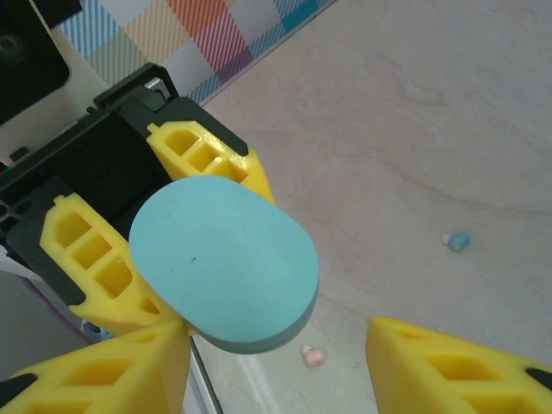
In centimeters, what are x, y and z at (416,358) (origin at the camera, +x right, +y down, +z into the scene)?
(2.9, 3.0, 6.7)

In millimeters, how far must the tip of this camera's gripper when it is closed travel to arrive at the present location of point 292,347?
333

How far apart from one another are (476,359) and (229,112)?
59.6 centimetres

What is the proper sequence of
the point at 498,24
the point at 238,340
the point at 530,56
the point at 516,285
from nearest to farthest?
the point at 238,340 < the point at 516,285 < the point at 530,56 < the point at 498,24

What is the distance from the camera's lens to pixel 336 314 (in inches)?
15.61

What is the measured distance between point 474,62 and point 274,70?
0.320 metres

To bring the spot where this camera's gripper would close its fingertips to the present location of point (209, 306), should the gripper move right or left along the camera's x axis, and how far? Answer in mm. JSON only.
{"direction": "left", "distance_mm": 18}

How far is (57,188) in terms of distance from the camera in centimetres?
12.0

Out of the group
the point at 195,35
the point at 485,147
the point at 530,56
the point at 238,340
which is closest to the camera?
the point at 238,340

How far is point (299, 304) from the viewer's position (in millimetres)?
89

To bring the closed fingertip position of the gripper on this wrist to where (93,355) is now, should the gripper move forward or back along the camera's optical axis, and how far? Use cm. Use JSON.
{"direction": "back", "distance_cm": 2.2}

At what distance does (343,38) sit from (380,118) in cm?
19.7

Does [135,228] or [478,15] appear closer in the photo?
[135,228]

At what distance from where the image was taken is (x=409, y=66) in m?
0.510

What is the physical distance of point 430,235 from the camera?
394mm

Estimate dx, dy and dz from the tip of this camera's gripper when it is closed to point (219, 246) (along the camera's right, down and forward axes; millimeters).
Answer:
(-16, -24, 2)

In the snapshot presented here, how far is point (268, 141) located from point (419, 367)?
507 mm

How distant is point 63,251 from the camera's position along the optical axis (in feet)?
0.353

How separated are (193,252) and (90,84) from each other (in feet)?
0.306

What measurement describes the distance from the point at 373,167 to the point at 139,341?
0.427 meters

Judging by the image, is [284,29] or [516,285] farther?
[284,29]

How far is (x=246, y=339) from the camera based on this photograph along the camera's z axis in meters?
0.087

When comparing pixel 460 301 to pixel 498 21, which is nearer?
pixel 460 301

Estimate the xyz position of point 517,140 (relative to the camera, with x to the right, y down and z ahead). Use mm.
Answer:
(295, -82, 404)

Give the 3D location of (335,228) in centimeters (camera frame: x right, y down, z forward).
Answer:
(8.2, 2.6, 44.4)

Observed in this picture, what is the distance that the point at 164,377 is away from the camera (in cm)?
7.3

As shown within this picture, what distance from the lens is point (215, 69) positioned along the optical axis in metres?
0.701
